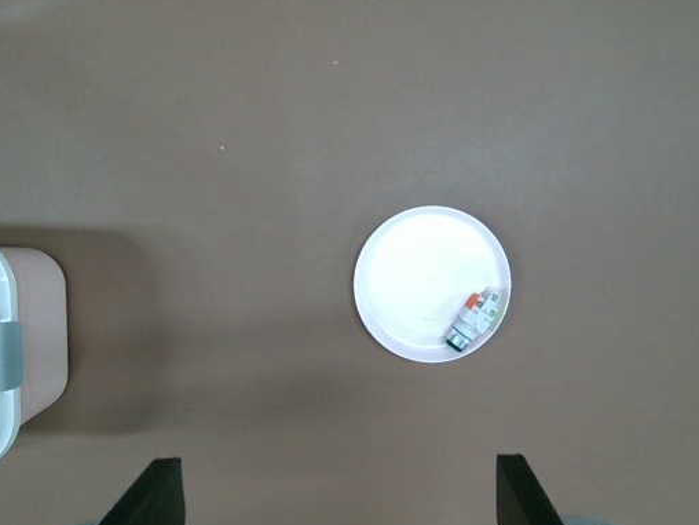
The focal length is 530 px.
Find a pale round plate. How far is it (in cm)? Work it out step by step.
Pixel: (431, 256)
Edges: (377, 340), (487, 229)
Apparent size = √((487 − 377)² + (340 − 229)²) = 156 px
True size ≈ 18.5 cm
Depth = focal length × true size / apparent size = 530 × 18.5 / 156 = 62.9 cm
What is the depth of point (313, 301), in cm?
64.7
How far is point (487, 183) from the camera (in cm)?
63.3
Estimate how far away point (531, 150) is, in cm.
62.9
